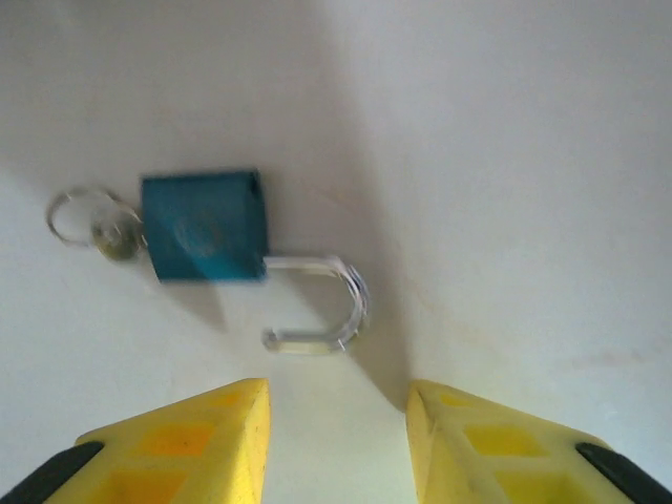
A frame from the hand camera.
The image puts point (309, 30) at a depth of 87 mm.
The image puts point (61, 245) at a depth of 106 mm.
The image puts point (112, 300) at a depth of 106 mm.
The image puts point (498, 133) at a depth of 84 mm.
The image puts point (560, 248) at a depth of 85 mm.
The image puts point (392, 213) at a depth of 90 mm.
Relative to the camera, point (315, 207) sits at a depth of 93 mm.
